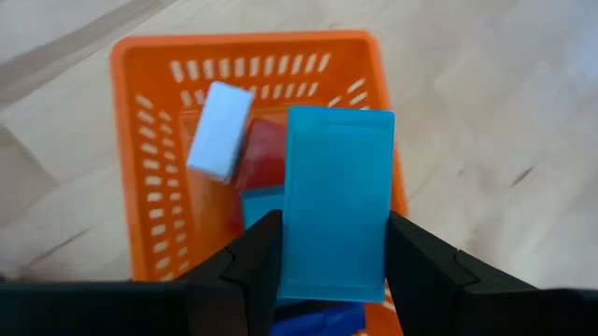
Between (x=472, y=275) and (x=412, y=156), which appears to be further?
(x=412, y=156)

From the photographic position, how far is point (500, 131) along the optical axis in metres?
0.22

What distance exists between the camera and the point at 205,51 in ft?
0.40

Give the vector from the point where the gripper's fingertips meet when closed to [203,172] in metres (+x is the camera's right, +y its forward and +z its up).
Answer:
(-0.049, 0.009, 0.019)

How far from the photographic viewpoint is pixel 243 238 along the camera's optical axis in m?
0.08

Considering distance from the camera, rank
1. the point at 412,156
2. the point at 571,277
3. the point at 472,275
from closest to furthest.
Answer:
the point at 472,275, the point at 412,156, the point at 571,277

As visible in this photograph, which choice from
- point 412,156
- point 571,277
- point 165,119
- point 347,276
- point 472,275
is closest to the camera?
point 472,275

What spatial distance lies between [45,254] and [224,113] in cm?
12.1

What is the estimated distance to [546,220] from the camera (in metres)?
0.23

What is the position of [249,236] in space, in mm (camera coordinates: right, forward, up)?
(-14, 81, -18)

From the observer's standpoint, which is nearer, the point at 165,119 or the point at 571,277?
the point at 165,119

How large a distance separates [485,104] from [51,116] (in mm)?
273

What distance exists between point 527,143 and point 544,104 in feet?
0.12

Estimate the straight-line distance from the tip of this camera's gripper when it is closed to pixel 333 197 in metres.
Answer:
0.02

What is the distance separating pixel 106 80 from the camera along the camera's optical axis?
6.36 inches

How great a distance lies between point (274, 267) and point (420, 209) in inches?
5.62

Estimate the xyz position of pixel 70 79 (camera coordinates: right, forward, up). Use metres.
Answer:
(-0.122, 0.158, 0.048)

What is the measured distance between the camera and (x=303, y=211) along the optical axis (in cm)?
9.3

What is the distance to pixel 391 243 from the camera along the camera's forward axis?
9.1cm

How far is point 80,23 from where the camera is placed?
16.1 centimetres

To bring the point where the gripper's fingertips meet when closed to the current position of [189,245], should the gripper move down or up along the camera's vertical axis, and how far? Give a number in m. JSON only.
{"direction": "down", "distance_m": 0.019}

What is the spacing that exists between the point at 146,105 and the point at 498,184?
0.755 feet

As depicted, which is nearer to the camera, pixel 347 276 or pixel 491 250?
pixel 347 276

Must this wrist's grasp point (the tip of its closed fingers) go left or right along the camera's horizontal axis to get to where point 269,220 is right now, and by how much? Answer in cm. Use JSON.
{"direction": "left", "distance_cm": 2.0}

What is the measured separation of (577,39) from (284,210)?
30.7cm

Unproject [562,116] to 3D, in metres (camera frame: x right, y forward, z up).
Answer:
(0.208, 0.238, 0.044)

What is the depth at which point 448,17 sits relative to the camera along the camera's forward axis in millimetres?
220
